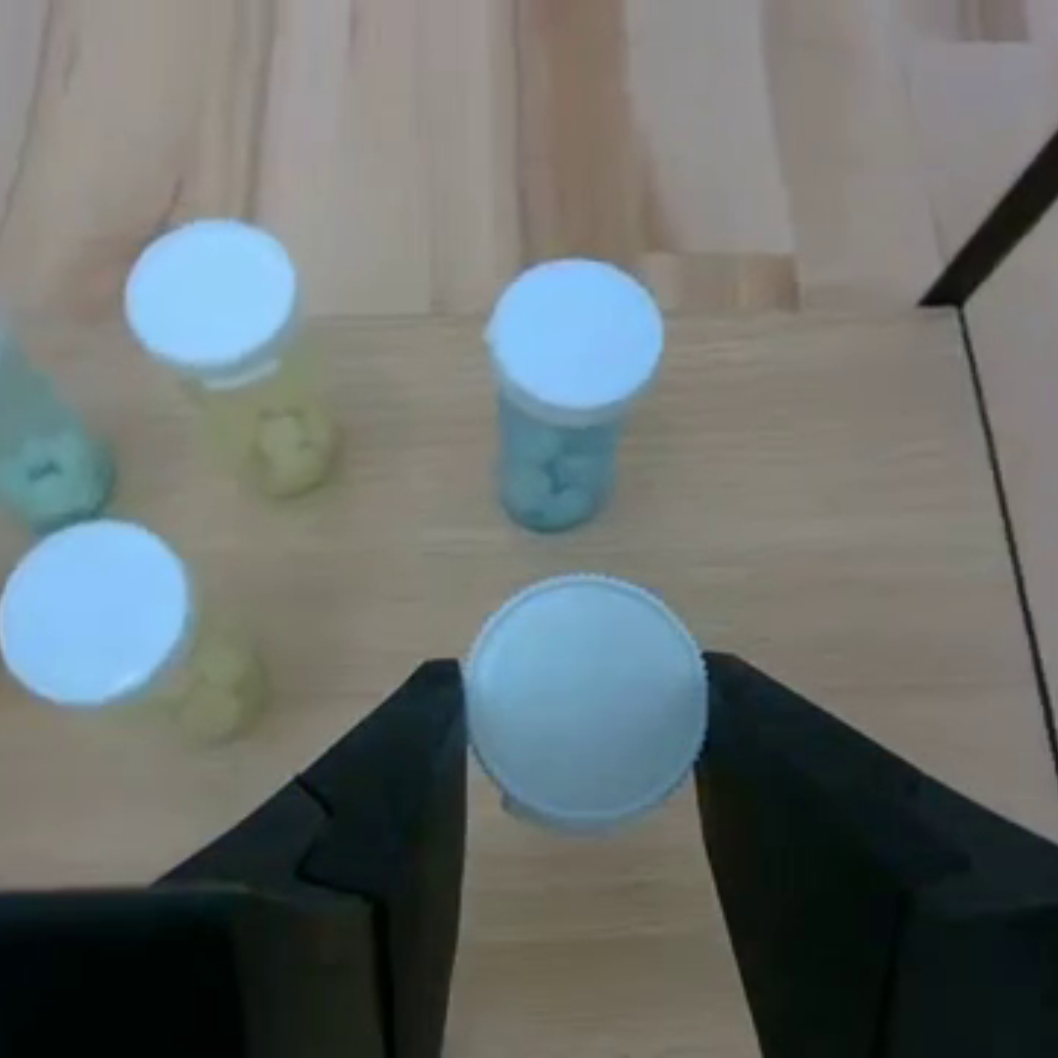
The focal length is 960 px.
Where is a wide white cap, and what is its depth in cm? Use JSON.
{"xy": [95, 618], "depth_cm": 13.0}
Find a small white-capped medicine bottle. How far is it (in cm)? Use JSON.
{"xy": [213, 292], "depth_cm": 14.7}
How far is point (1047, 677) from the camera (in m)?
0.24
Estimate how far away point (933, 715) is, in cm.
18.9
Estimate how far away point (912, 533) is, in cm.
20.2
